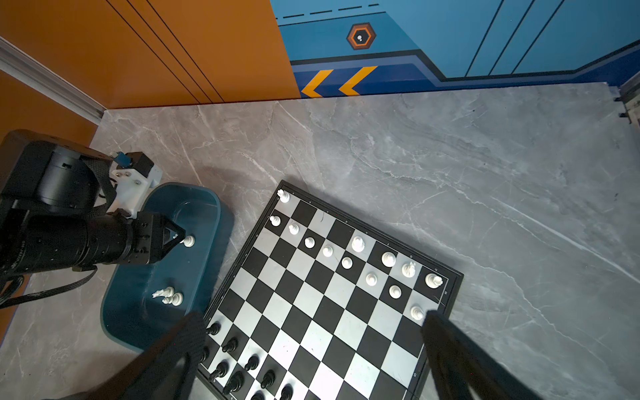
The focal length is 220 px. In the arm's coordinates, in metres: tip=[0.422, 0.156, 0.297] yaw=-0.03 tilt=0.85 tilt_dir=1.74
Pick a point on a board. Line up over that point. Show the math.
Board: at (327, 331)
Where the gripper would land: (349, 295)
Gap right in the picture ~ -0.033 m
Gap up in the picture ~ -0.045 m
Picture right, in the arm's axes = (cos(yaw), sin(yaw)) = (cos(-0.03), sin(-0.03)) = (1.000, -0.030)
Picture up, in the arm's axes = (-sin(yaw), cos(yaw)) = (0.030, 1.000)
Move = gap right * picture right + gap up * picture up = -0.033 * (1.000, -0.030) + (-0.045) * (0.030, 1.000) = (-0.034, -0.044) m
New position = tip + move = (0.422, 0.156) + (-0.034, -0.044) = (0.388, 0.112) m
Distance to move = sqrt((-0.034)**2 + (-0.044)**2) = 0.056 m
Lined up already (within 0.02 m)? 0.056 >= 0.02, so no
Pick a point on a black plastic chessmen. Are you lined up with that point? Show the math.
Black plastic chessmen: at (270, 375)
Where the gripper would land: (349, 295)
Gap right in the picture ~ -0.116 m
Gap up in the picture ~ -0.099 m
Picture right, in the arm's axes = (cos(yaw), sin(yaw)) = (cos(-0.03), sin(-0.03)) = (1.000, -0.030)
Picture up, in the arm's axes = (-sin(yaw), cos(yaw)) = (0.030, 1.000)
Move = gap right * picture right + gap up * picture up = -0.116 * (1.000, -0.030) + (-0.099) * (0.030, 1.000) = (-0.119, -0.096) m
New position = tip + move = (0.422, 0.156) + (-0.119, -0.096) = (0.303, 0.060) m
Distance to move = sqrt((-0.119)**2 + (-0.096)**2) = 0.153 m
Lined up (within 0.02 m)? 0.153 >= 0.02, so no
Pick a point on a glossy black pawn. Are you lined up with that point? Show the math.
Glossy black pawn: at (252, 364)
Where the gripper would land: (349, 295)
Gap right in the picture ~ -0.142 m
Gap up in the picture ~ -0.086 m
Picture right, in the arm's axes = (cos(yaw), sin(yaw)) = (cos(-0.03), sin(-0.03)) = (1.000, -0.030)
Picture up, in the arm's axes = (-sin(yaw), cos(yaw)) = (0.030, 1.000)
Move = gap right * picture right + gap up * picture up = -0.142 * (1.000, -0.030) + (-0.086) * (0.030, 1.000) = (-0.145, -0.082) m
New position = tip + move = (0.422, 0.156) + (-0.145, -0.082) = (0.277, 0.074) m
Distance to move = sqrt((-0.145)**2 + (-0.082)**2) = 0.167 m
Lined up (within 0.02 m)? 0.167 >= 0.02, so no
